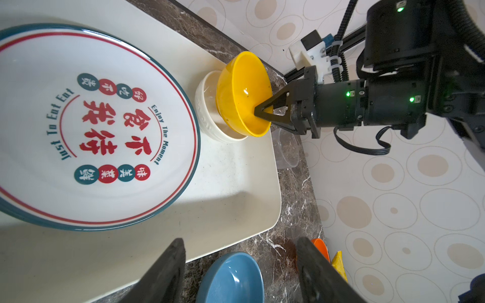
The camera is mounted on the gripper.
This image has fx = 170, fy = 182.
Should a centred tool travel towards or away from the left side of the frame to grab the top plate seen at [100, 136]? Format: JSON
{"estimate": "towards"}
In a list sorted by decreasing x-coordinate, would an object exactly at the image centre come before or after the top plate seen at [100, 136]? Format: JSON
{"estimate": "before"}
